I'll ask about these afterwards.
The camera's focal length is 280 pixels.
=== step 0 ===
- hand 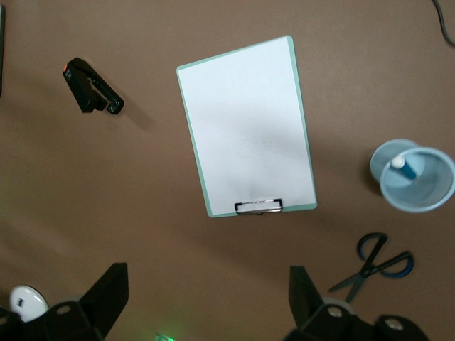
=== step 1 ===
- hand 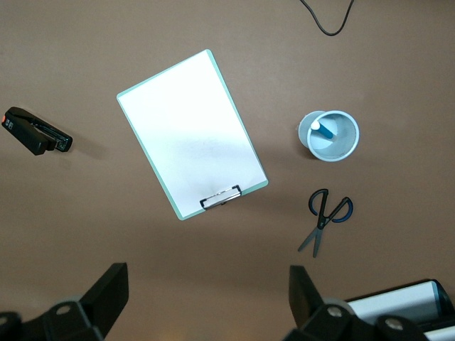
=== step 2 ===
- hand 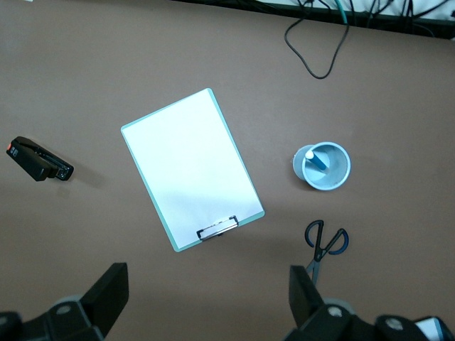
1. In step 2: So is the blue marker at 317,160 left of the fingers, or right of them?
right
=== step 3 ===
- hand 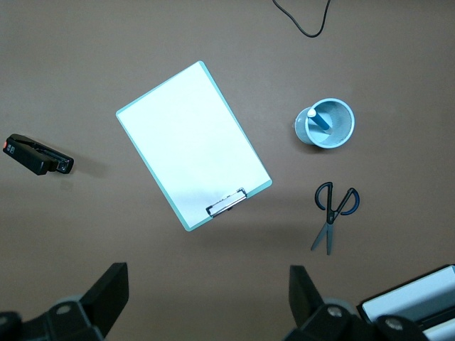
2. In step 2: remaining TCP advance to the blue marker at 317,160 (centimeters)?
36.6
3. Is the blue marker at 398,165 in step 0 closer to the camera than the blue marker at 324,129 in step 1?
yes
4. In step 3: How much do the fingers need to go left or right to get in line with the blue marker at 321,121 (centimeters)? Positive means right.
19.0
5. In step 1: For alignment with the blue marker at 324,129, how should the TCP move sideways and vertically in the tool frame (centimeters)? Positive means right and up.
18.4, 9.8
